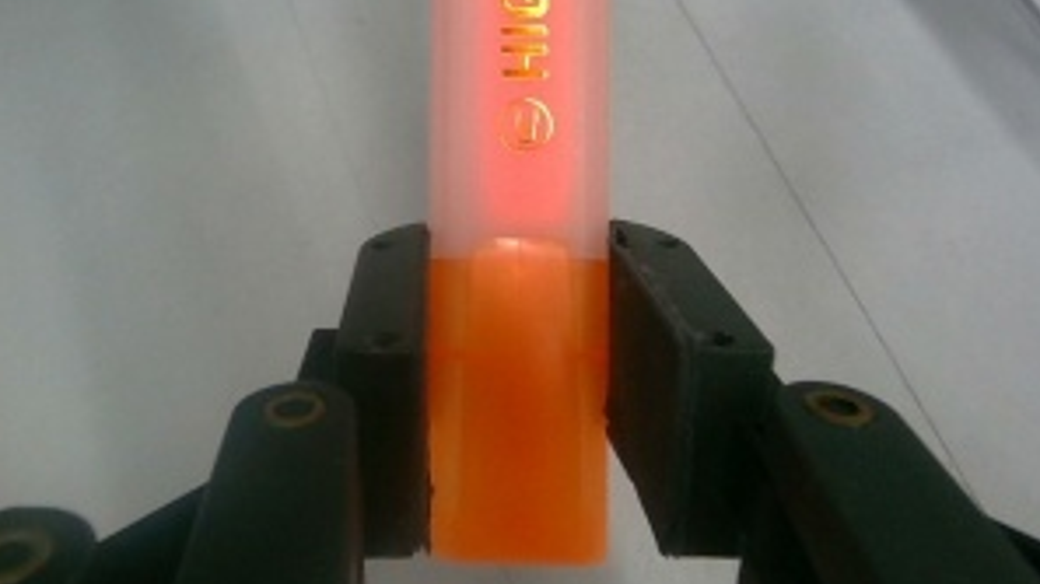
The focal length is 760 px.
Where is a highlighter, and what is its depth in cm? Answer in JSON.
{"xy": [516, 285], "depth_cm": 8.2}
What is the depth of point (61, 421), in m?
0.18
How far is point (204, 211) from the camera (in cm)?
19.3
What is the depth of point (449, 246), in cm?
8.4
